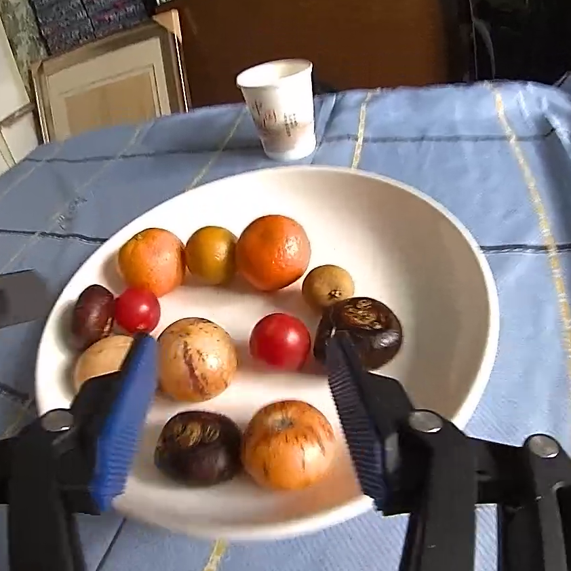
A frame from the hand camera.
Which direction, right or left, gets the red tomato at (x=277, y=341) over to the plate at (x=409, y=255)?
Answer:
right
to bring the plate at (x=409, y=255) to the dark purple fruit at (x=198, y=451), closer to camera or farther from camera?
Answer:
closer
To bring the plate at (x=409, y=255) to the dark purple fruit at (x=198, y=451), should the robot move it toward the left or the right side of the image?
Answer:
left
